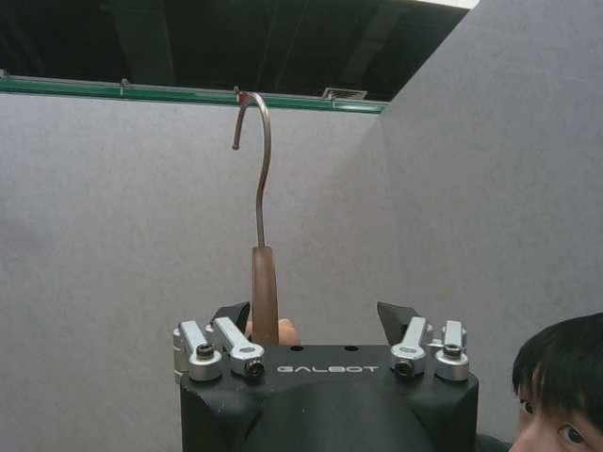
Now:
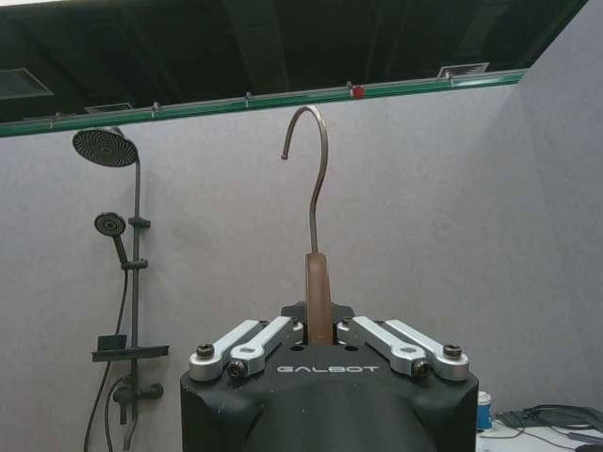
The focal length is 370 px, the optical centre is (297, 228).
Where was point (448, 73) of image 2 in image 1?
[330, 95]
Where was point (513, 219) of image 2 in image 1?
[367, 240]
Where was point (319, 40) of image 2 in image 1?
[210, 39]
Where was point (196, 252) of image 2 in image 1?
[20, 257]
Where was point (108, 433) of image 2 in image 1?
out of view
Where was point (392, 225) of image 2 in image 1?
[255, 239]
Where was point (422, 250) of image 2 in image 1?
[283, 265]
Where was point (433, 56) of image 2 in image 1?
[320, 77]
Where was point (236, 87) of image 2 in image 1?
[109, 71]
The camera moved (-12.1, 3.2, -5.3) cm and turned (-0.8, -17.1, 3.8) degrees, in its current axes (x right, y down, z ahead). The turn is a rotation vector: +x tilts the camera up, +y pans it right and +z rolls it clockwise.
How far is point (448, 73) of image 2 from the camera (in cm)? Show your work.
In image 1: (330, 95)
Lens distortion: small
Corrected for the turn = (330, 95) rotated by (0.8, 17.1, -3.8) degrees = (438, 73)
Parallax in x = 438 - 448 = -10 px
Pixels from centre = 438 - 297 = 141 px
Depth = (focal length · move right - pixels from centre · move ahead) / parallax = (370 · (-12.1) - 141 · (-5.3)) / (-10) = (-4477 - (-747.3)) / (-10) = -3729.7 / (-10) = 373.0 cm
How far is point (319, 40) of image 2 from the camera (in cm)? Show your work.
In image 1: (210, 39)
Lens distortion: small
Corrected for the turn = (210, 39) rotated by (0.8, 17.1, -3.8) degrees = (310, 41)
Parallax in x = 310 - 319 = -9 px, too small to triangulate
Estimated depth ≈ 408.9 cm
